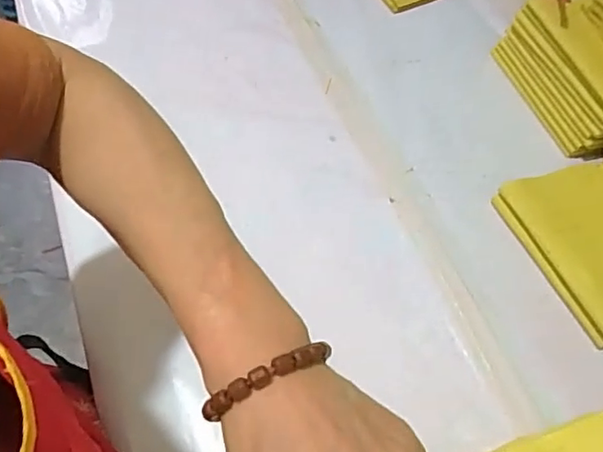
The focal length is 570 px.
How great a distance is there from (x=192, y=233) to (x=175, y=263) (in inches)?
0.73

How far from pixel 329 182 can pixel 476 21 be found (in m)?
0.330

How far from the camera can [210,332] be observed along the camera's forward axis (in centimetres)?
24.8

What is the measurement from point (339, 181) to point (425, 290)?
0.443ft

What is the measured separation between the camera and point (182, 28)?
68.2 cm

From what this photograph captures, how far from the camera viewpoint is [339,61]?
668 millimetres

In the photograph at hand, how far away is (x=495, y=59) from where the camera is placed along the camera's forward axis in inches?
27.28

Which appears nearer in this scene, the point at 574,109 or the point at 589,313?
the point at 589,313

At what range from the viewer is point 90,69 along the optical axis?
0.993ft

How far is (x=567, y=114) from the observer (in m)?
0.597

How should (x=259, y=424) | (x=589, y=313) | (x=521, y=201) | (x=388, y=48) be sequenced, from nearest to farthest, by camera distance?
(x=259, y=424)
(x=589, y=313)
(x=521, y=201)
(x=388, y=48)

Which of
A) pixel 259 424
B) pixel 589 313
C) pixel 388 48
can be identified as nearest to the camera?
pixel 259 424

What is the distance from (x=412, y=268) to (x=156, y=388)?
249 mm

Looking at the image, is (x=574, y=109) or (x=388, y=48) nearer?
(x=574, y=109)

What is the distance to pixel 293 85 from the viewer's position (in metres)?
0.635

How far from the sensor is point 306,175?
1.914 feet

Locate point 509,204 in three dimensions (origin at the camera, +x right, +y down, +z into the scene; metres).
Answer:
(0.197, -0.021, 0.556)

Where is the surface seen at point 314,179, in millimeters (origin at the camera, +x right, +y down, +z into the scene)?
(13, -47, 579)

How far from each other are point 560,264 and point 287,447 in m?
0.390

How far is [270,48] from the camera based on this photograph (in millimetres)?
668

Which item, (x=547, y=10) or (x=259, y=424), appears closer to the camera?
(x=259, y=424)

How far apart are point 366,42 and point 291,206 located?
0.248 m

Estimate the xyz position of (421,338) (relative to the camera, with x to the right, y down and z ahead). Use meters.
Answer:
(0.102, 0.095, 0.502)
